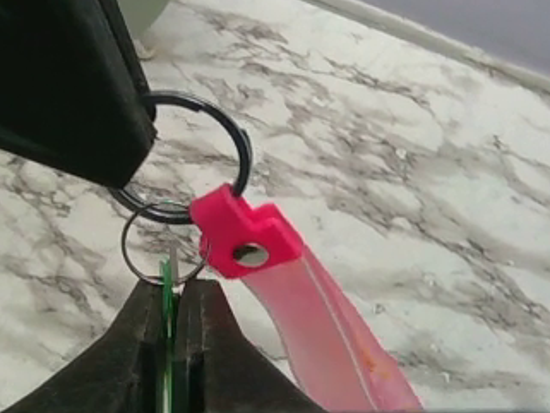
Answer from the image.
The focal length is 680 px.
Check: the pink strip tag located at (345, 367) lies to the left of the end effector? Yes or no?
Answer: No.
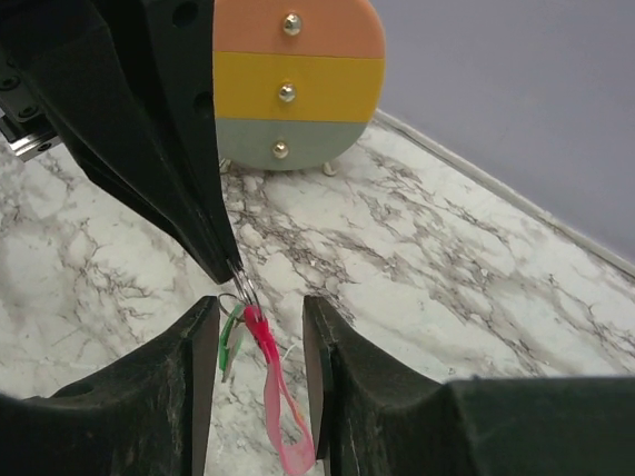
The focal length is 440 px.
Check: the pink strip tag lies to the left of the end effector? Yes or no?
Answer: No.
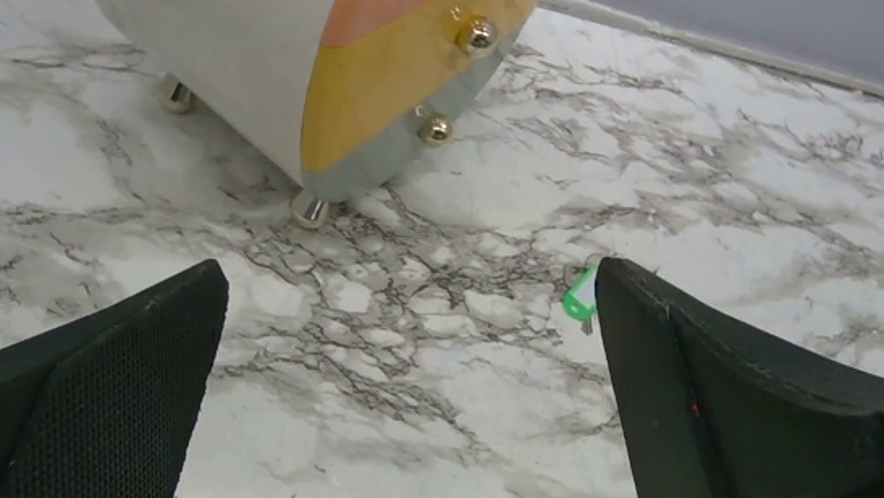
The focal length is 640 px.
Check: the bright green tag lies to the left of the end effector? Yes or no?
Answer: No.
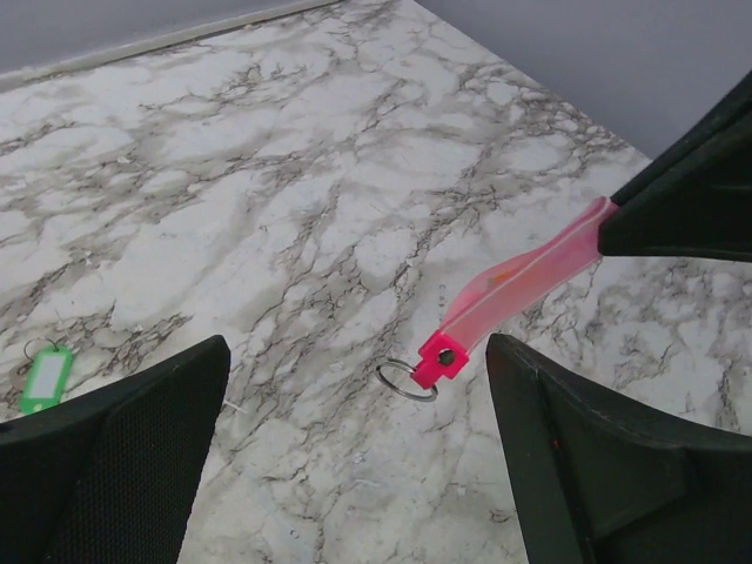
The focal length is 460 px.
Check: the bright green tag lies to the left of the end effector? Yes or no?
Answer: Yes.
